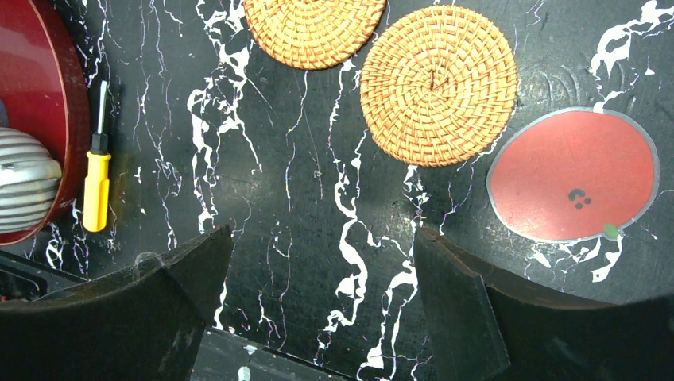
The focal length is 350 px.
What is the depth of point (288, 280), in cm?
28.7
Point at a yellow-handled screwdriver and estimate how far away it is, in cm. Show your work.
Position in the image: (97, 182)
Edge pixels: (93, 231), (104, 81)
Size in the image = √((104 − 93)² + (231 − 81)²) = 150 px
True size ≈ 14.6 cm
Depth = focal length × true size / size in the image = 350 × 14.6 / 150 = 34.1 cm
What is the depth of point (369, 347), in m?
0.272
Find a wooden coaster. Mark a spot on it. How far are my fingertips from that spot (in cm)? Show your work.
Where the fingertips would meet: at (319, 234), depth ≈ 14.9 cm
Wooden coaster: at (439, 75), depth ≈ 21.6 cm
Forward = object depth − fingertip depth = 21.6 − 14.9 = 6.7 cm
Right of the fingertips ≈ 7.2 cm
Down from the fingertips ≈ -9.2 cm
Distance = √(forward² + right² + down²) = √(6.7² + 7.2² + (-9.2)²) = 13.5 cm
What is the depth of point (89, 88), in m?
0.326
